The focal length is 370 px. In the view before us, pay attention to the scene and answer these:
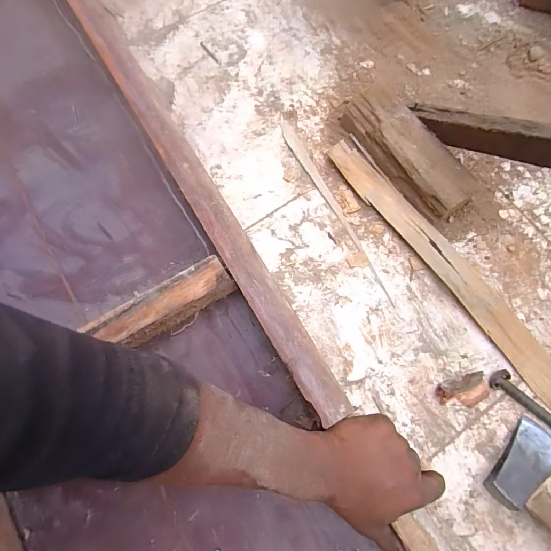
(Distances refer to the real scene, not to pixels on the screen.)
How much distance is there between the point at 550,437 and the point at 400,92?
56.5 cm

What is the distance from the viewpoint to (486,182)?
0.576m

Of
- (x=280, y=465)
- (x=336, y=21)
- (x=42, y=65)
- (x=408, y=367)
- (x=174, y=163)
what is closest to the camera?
(x=280, y=465)

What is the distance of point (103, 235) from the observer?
48.3 centimetres

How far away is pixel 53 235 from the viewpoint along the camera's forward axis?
1.593 feet

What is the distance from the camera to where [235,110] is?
0.606m

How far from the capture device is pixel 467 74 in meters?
0.641

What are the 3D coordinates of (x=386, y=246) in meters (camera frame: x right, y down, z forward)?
(0.166, -0.043, 0.548)

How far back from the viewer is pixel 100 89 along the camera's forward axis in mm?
544

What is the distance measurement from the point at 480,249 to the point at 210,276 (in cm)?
40.6

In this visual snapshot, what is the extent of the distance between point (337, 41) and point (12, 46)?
1.718 ft

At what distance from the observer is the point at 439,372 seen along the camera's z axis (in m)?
0.500

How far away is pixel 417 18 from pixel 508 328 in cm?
55.7

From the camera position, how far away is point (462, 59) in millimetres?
646

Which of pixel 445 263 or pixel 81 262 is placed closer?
pixel 81 262

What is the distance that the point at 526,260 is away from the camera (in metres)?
0.549

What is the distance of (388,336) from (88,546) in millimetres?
431

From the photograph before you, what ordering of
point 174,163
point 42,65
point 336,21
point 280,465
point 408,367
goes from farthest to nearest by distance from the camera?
point 336,21 → point 42,65 → point 408,367 → point 174,163 → point 280,465

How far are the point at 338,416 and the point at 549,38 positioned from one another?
0.760 meters

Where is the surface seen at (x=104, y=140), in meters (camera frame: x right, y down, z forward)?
(-0.239, -0.190, 0.514)

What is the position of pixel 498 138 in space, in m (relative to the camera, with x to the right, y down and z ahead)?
(0.317, -0.195, 0.520)

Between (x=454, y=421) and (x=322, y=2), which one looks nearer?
(x=454, y=421)

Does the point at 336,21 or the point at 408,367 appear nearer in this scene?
the point at 408,367
